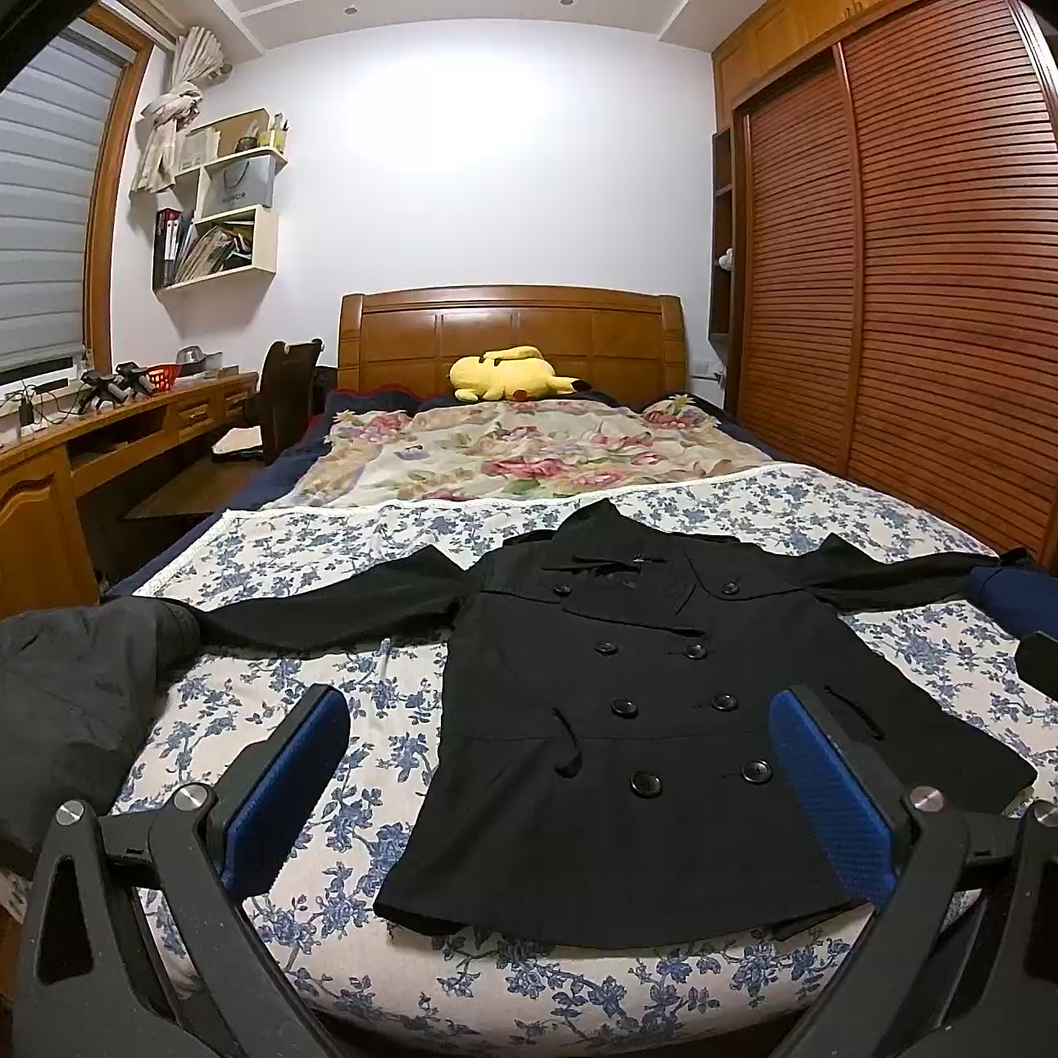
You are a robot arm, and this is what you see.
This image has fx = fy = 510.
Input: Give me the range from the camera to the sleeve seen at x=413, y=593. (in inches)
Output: 22.1 inches
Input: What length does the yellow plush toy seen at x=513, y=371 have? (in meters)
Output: 0.388 meters
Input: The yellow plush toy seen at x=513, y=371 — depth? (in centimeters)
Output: 179.7 centimeters
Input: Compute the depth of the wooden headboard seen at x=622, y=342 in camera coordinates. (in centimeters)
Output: 200.4 centimeters
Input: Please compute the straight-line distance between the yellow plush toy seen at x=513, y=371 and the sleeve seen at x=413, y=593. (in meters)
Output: 1.430 meters
